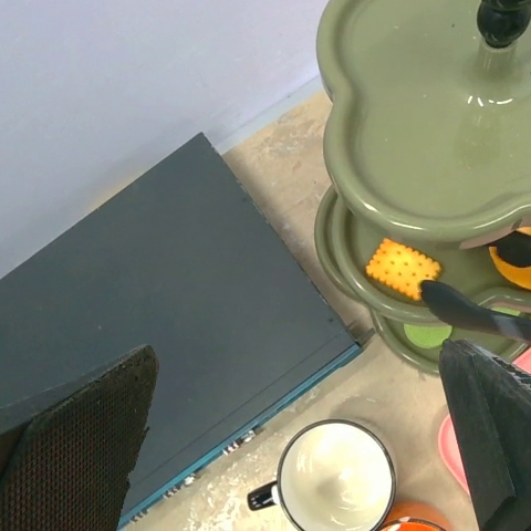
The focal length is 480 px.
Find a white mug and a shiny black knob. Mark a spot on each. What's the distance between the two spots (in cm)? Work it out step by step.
White mug: pixel (332, 489), depth ≈ 36.0 cm
Shiny black knob: pixel (501, 35), depth ≈ 21.5 cm
Offset in the image plane ≈ 28.4 cm
Depth offset = 36.0 − 21.5 = 14.5 cm
Total distance = √(offset in the image plane² + depth offset²) = √(28.4² + 14.5²) = 31.9 cm
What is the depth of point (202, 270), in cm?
47.1
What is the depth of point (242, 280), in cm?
46.2
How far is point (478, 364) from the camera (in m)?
0.120
